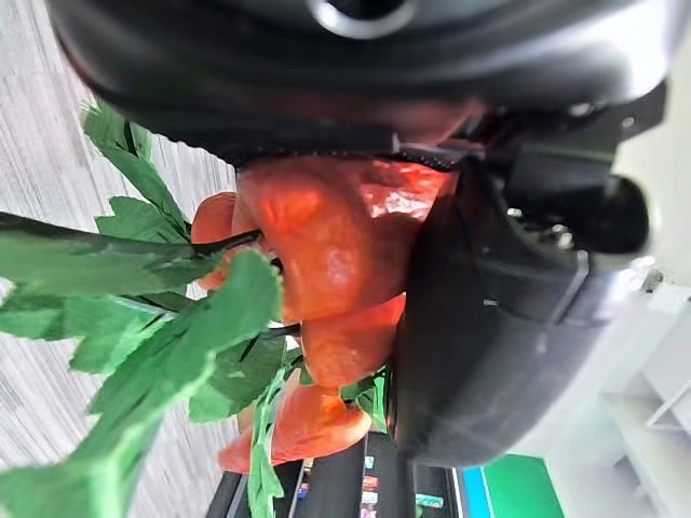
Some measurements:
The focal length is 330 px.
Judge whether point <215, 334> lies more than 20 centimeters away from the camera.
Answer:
No
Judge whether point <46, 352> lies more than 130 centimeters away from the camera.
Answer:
No
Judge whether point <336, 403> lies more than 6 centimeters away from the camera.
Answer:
Yes
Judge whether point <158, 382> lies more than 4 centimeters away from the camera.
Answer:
Yes
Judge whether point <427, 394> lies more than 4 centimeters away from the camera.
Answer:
Yes
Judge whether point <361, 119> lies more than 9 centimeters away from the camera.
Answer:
No
